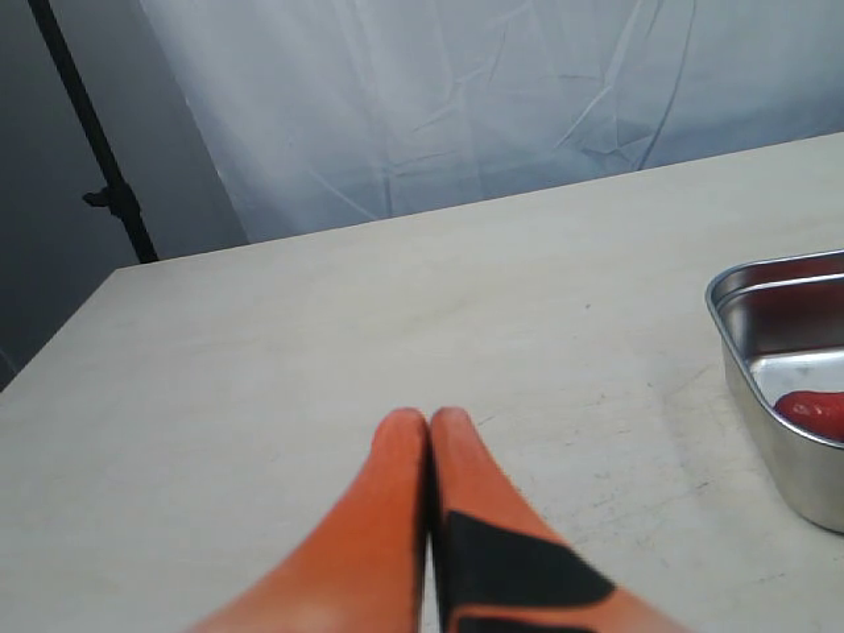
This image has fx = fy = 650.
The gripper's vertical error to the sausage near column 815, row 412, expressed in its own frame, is 10 centimetres down.
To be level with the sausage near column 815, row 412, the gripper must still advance 19 centimetres.
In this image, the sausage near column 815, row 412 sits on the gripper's right.
